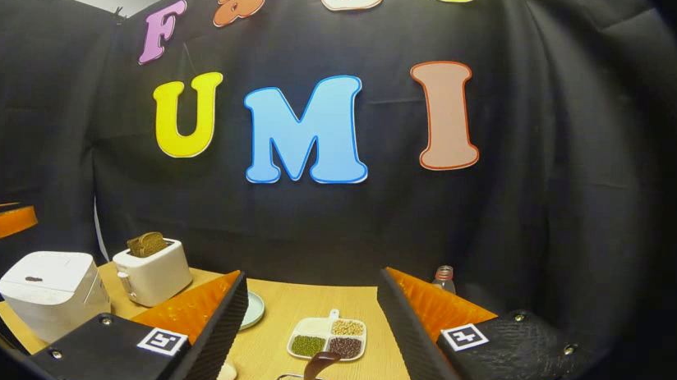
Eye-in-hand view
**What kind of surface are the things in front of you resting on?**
They are on a light wood-coloured tabletop.

**How far back from the lens is pixel (283, 103)? Use cm. Roughly is fine.**
65 centimeters.

**Which of these two is further from the camera: the toaster at (153, 269), pixel (238, 107)?**
Pixel (238, 107).

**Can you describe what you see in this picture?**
Two gripper fingers with orange parts reach over a wooden table holding white appliances and a divided white dish of small grains or beans, with large colourful letters on a black curtain behind.

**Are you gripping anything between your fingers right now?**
No, my fingers are spread apart and don't appear to be gripping anything.

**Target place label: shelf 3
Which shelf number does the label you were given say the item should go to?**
The label says shelf 3.

**Can you tell how far pixel (132, 130) is from the camera? Use cm. Roughly is fine.**
77 centimeters.

